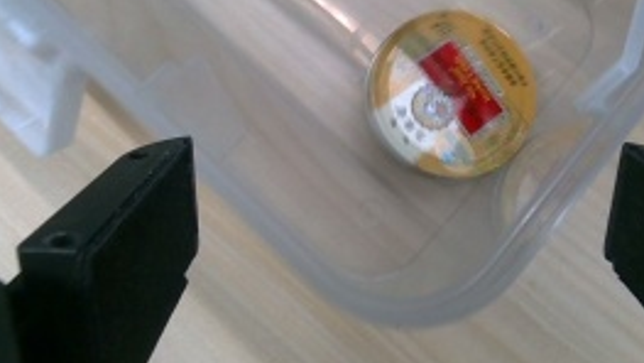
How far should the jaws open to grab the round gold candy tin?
Measured across, the round gold candy tin comes to 2.6 inches.
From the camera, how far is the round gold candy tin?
The round gold candy tin has a depth from the camera of 8.4 inches.
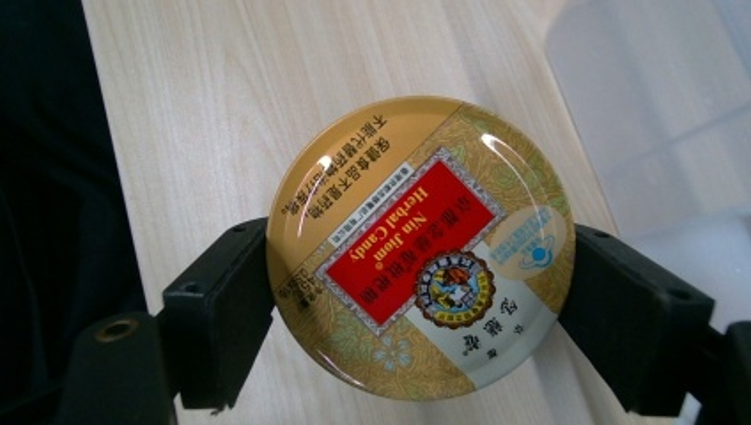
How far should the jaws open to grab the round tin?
Measured across, the round tin comes to 2.6 inches.
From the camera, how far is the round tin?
The round tin has a depth from the camera of 3.3 inches.
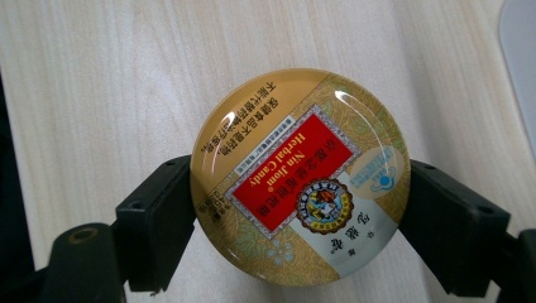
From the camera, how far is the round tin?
The round tin has a depth from the camera of 3.2 inches.
